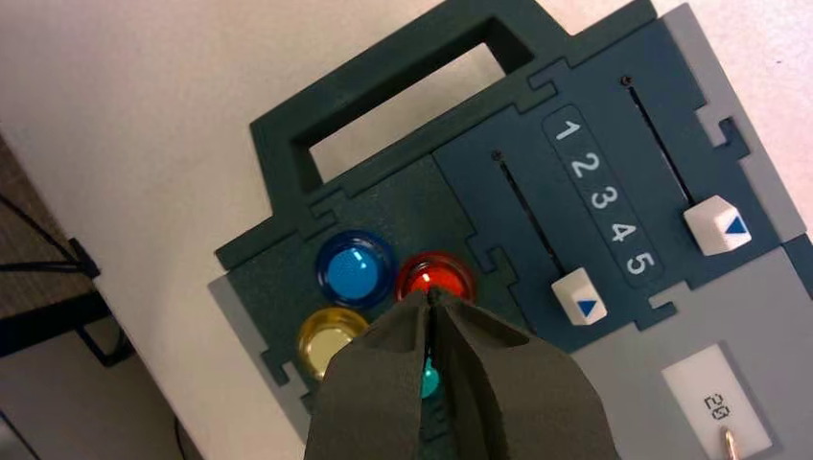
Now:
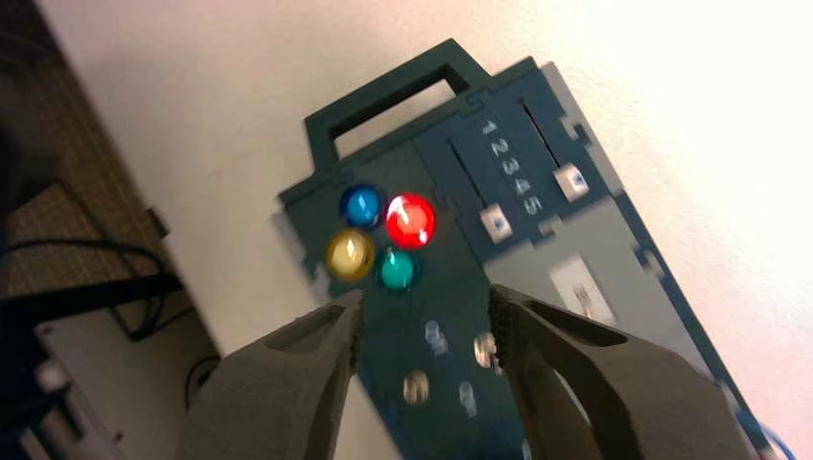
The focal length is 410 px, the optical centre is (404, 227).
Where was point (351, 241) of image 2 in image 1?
[336, 329]
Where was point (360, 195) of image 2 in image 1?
[349, 252]
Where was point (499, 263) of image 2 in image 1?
[581, 356]
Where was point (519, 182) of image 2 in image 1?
[617, 225]
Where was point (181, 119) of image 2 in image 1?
[98, 113]
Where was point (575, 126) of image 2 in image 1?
[722, 120]
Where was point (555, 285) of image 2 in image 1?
[673, 391]
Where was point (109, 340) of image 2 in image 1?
[73, 373]
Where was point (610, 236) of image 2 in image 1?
[773, 311]
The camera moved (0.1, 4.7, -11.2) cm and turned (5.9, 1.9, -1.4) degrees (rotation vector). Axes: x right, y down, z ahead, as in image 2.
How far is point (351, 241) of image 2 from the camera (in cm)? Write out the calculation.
Match in image 1: (336, 329)
Lens distortion: small
Without the rotation = (336, 329) rotated by (-5.9, -1.9, 1.4) degrees = (316, 374)
Shift in y = 374 - 241 = 133 px
Pixels from centre = 374 - 227 = 147 px
Depth = (focal length * move down - pixels from centre * move ahead) / shift = (410 * 4.7 - 147 * (-11.2)) / 133 = (1927 - (-1646.4)) / 133 = 3573.4 / 133 = 26.9 cm
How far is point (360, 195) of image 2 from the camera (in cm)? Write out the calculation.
Match in image 1: (349, 252)
Lens distortion: small
Without the rotation = (349, 252) rotated by (-5.9, -1.9, 1.4) degrees = (333, 293)
Shift in y = 293 - 195 = 98 px
Pixels from centre = 293 - 227 = 66 px
Depth = (focal length * move down - pixels from centre * move ahead) / shift = (410 * 4.7 - 66 * (-11.2)) / 98 = (1927 - (-739.2)) / 98 = 2666.2 / 98 = 27.2 cm
